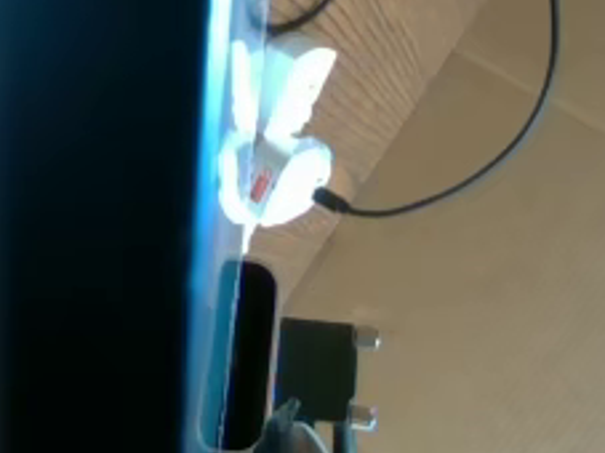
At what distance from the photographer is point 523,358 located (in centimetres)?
86.8

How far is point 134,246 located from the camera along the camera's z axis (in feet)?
0.147

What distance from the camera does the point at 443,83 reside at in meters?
0.910

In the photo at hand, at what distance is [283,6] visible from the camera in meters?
0.512

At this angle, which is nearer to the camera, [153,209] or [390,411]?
[153,209]

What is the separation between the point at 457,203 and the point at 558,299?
126 mm

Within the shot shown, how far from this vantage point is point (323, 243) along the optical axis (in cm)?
92.3

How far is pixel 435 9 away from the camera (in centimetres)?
77.7

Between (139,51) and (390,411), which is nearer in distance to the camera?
(139,51)

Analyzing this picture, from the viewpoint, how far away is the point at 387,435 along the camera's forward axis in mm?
903

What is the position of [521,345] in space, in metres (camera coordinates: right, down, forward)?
(0.196, 0.108, 0.870)

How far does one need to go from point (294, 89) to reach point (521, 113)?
417 mm

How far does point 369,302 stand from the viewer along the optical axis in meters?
0.918

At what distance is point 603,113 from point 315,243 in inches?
11.40

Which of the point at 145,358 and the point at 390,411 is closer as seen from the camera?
the point at 145,358

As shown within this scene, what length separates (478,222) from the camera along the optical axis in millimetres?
888

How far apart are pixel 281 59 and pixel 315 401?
1.149 ft

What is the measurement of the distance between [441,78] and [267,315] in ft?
2.457

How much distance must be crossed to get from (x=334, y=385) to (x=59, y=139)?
0.161 m

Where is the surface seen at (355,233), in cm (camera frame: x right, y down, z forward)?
(5.0, 0.6, 92.8)

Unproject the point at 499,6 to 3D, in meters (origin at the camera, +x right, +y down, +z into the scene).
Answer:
(0.189, -0.218, 0.897)
